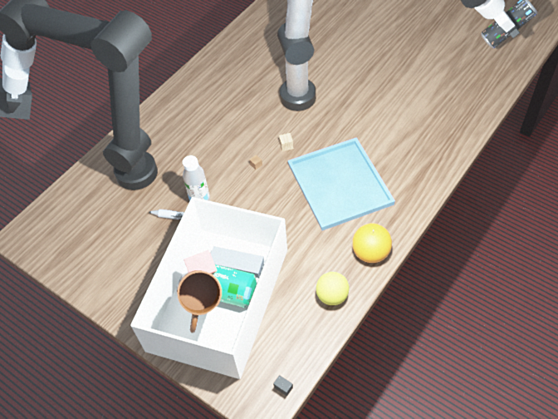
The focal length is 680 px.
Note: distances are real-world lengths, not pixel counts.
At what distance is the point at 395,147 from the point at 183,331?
2.157 ft

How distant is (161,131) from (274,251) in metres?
0.52

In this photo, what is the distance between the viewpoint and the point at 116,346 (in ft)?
6.80

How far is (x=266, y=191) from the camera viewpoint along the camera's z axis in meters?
1.55

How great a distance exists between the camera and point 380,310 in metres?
2.09

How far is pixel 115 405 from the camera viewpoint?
1.97 m

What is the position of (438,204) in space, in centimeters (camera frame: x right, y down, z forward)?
(35.5, -1.2, 150.0)

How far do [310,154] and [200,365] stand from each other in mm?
561

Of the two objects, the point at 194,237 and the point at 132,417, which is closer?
the point at 194,237

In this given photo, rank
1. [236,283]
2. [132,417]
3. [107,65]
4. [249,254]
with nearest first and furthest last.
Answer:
[107,65] < [236,283] < [249,254] < [132,417]

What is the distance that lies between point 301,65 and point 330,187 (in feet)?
0.98

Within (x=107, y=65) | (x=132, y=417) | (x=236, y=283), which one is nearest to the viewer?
(x=107, y=65)

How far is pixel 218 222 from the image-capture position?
144.1 centimetres

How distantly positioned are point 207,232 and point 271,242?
0.15 meters

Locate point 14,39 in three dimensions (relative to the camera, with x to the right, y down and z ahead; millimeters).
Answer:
(-535, -344, 1378)

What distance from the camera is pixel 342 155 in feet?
5.22

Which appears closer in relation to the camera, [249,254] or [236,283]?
[236,283]

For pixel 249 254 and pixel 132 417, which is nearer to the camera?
pixel 249 254

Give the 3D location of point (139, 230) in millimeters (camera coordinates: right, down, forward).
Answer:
(-308, 47, 1505)

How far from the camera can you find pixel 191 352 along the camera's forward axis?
4.132 feet

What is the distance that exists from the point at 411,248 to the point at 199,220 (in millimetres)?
459

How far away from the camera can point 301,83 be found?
1630mm

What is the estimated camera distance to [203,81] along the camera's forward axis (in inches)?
69.36
